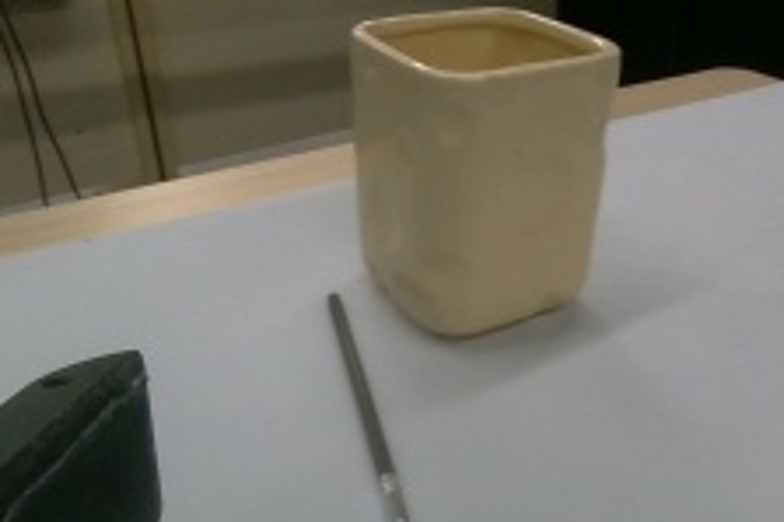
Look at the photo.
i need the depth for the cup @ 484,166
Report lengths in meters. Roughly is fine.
Seen from the camera, the cup @ 484,166 lies at a depth of 0.26 m.
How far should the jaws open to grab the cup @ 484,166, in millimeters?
To fit around the cup @ 484,166, the fingers should spread 95 mm.
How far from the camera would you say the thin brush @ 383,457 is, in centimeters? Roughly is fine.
The thin brush @ 383,457 sits 25 cm from the camera.
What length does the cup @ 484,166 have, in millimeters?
Lengthwise, the cup @ 484,166 comes in at around 136 mm.
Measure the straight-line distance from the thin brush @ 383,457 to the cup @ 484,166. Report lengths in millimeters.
The segment joining the thin brush @ 383,457 and the cup @ 484,166 has a length of 104 mm.
